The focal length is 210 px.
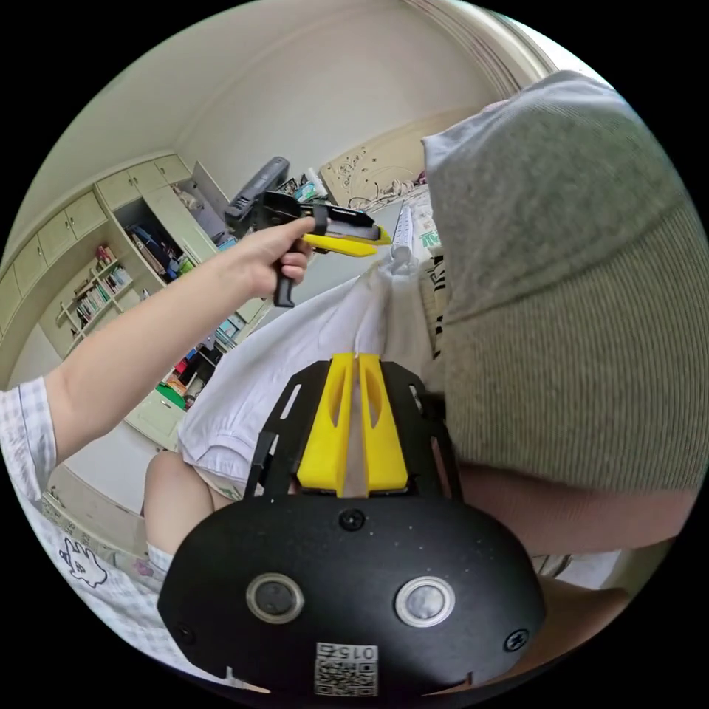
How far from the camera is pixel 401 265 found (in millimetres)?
482
